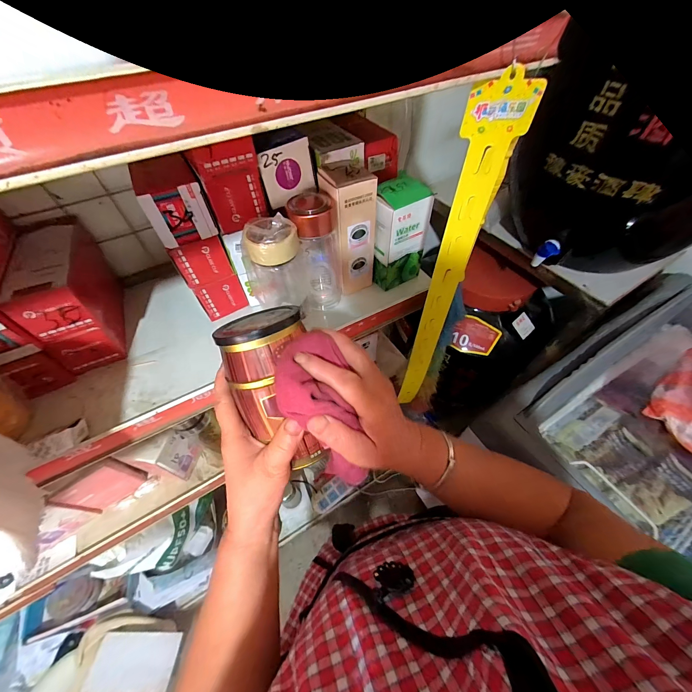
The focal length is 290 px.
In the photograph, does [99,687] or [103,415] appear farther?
[99,687]

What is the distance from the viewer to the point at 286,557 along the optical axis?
3.536ft

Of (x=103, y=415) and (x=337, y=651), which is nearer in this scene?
(x=337, y=651)

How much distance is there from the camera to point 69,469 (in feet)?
1.185

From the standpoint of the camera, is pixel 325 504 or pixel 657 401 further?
pixel 325 504

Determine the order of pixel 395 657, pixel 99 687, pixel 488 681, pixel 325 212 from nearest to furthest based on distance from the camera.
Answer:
1. pixel 488 681
2. pixel 395 657
3. pixel 325 212
4. pixel 99 687

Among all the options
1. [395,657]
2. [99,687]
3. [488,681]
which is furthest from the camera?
[99,687]

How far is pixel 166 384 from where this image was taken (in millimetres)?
417

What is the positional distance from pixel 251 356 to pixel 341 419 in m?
0.085

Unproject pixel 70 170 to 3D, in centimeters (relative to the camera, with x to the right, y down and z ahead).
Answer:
(-14.0, -8.9, 14.8)

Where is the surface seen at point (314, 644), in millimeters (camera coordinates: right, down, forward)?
(-21, 197, 193)

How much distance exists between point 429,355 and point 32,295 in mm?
563

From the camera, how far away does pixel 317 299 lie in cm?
50.9

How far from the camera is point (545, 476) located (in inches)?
11.38

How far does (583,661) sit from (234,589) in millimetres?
231

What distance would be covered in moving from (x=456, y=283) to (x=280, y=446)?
0.320m

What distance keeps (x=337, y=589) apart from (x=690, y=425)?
542 millimetres

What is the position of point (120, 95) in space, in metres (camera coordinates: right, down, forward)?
(-0.113, -0.125, 0.146)

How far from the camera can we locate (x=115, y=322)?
0.456 meters

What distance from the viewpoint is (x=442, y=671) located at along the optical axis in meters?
0.164

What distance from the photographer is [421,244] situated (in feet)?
1.559

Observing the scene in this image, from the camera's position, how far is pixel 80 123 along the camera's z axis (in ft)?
0.478

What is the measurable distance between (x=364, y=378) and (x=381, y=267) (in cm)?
29.4
